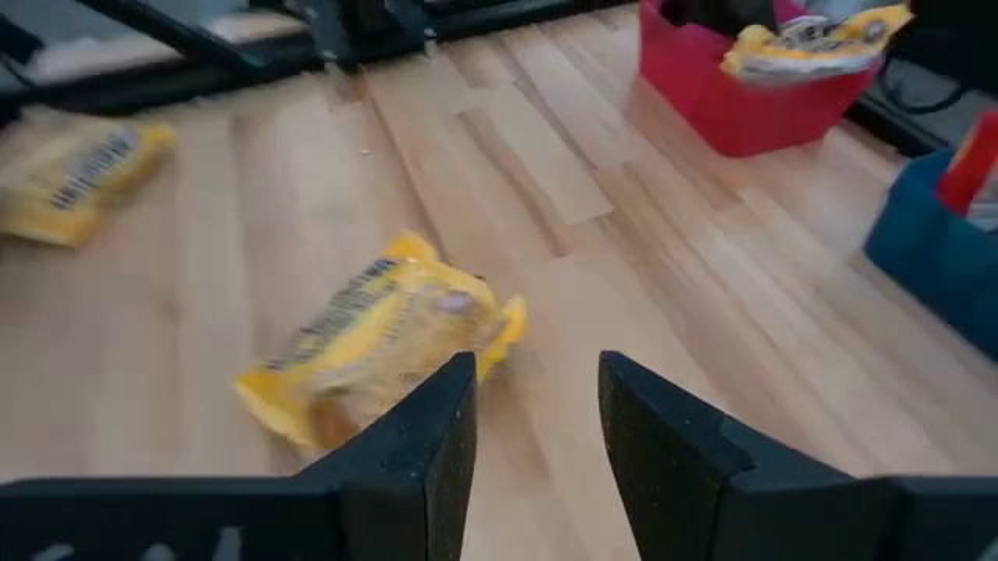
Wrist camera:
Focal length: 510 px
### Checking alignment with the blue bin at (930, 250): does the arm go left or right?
right

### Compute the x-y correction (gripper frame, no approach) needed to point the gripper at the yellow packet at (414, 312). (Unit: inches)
left: 2.2 inches and down: 2.3 inches

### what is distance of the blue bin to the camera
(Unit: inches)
approx. 12.1 inches

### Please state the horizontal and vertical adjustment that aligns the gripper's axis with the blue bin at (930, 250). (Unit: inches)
right: 10.1 inches and down: 1.3 inches

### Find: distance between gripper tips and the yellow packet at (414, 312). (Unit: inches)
approx. 7.1 inches

